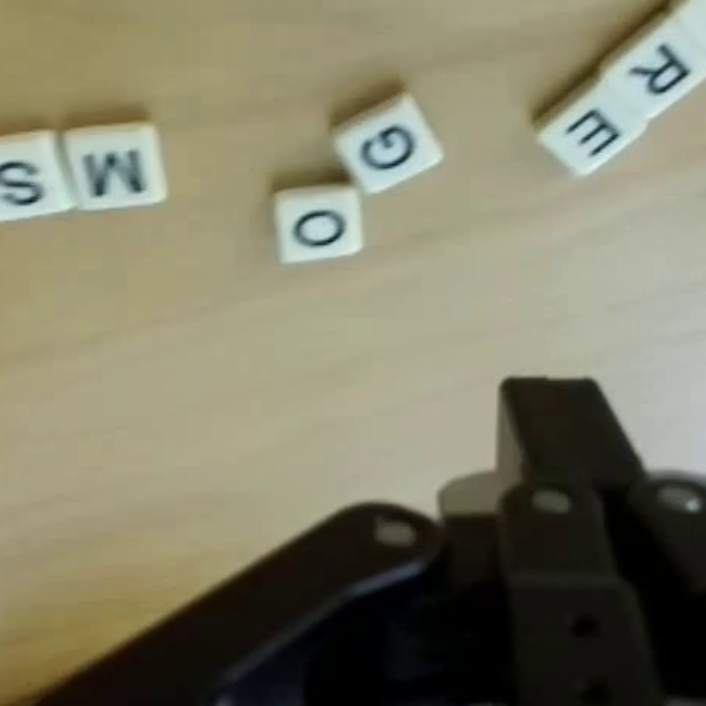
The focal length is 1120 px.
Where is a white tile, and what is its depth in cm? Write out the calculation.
Pixel: (385, 143)
Edges: (346, 166), (428, 125)
Apparent size = √((428 − 346)² + (166 − 125)²) = 92 px
Actual size ≈ 1.9 cm
Distance from the camera = focal length × actual size ÷ apparent size = 1120 × 1.9 ÷ 92 = 23.1 cm
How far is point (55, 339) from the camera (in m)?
0.267
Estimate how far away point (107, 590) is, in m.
0.349
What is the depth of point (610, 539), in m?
0.123
